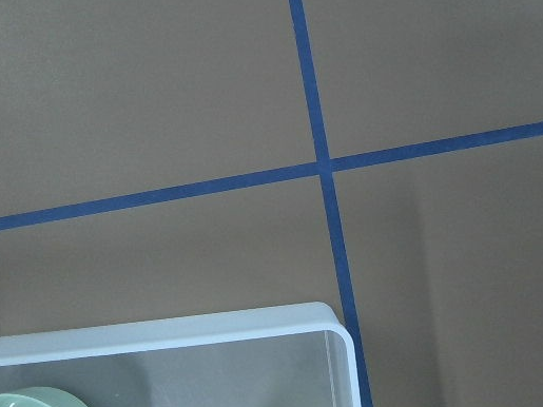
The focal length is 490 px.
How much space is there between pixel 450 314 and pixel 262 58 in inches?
9.41

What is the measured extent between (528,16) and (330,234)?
0.721ft

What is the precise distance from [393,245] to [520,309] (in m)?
0.10

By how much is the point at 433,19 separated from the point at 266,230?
0.20 m

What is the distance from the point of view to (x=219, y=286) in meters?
0.38

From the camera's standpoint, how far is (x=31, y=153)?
39.2 cm

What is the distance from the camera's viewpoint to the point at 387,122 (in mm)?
363

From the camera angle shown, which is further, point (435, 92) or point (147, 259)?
point (147, 259)

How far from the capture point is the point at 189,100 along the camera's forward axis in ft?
1.24

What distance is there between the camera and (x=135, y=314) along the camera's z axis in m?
0.38

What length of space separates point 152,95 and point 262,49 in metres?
0.09

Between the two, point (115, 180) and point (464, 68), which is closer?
point (464, 68)

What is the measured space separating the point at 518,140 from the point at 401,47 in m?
0.11

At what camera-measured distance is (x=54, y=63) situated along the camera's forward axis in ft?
1.28

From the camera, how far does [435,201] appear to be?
36.0 centimetres

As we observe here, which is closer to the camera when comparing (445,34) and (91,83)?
(445,34)

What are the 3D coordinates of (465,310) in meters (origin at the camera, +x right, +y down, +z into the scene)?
(0.144, 0.079, 0.358)

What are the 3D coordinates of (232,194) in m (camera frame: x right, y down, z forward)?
(-0.030, -0.007, 0.376)

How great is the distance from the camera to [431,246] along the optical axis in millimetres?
361

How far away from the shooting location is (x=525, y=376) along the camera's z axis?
1.161 feet

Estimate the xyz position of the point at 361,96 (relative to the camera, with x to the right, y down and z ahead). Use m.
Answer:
(0.068, -0.081, 0.365)
